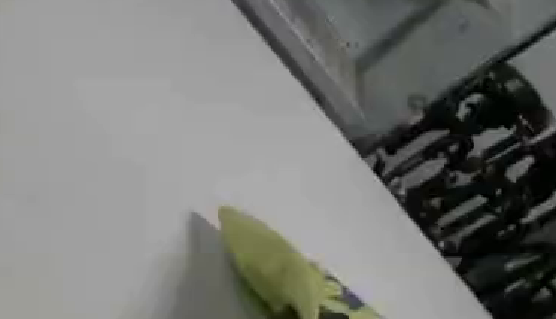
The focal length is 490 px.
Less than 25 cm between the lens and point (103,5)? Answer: No
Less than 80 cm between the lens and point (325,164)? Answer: Yes
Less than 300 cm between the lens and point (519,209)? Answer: Yes
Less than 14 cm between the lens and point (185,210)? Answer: No
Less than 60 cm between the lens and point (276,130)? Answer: Yes
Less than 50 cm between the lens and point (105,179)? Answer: Yes
